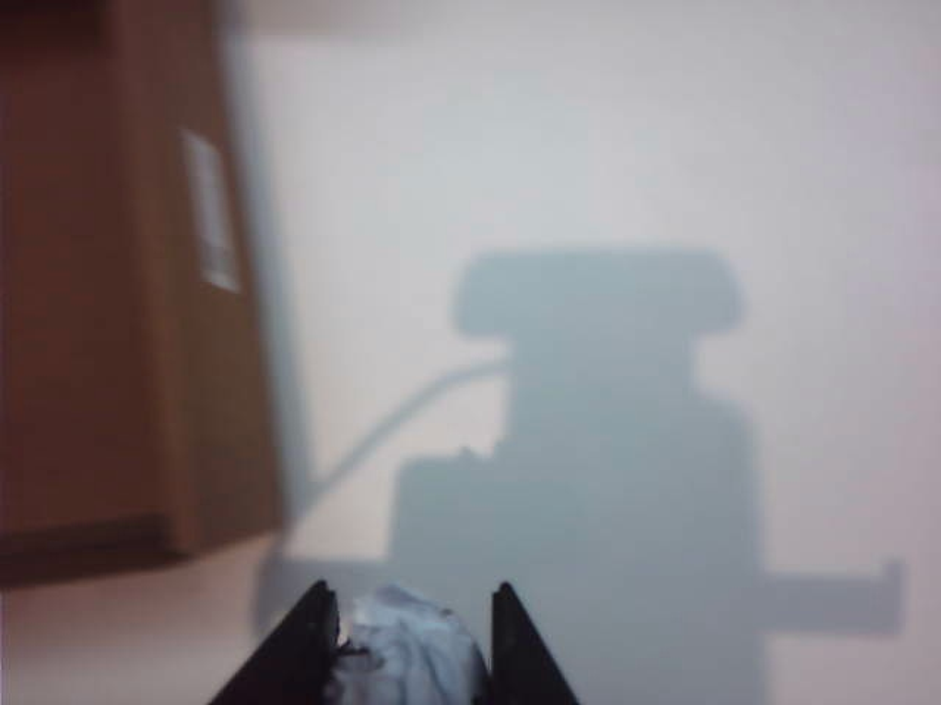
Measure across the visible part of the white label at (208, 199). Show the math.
Real size ≈ 4.4 cm
Edges: (199, 136), (222, 288)
Size in pixels = √((222 - 199)² + (288 - 136)²) = 154 px
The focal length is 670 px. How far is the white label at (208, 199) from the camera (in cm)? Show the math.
Depth = focal length · real size / size in pixels = 670 · 4.4 / 154 = 19.1 cm
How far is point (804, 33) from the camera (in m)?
0.21
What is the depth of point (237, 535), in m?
0.17
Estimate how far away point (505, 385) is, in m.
0.21
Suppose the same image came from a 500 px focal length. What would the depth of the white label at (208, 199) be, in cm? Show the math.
Depth = focal length · real size / size in pixels = 500 · 4.4 / 154 = 14.3 cm
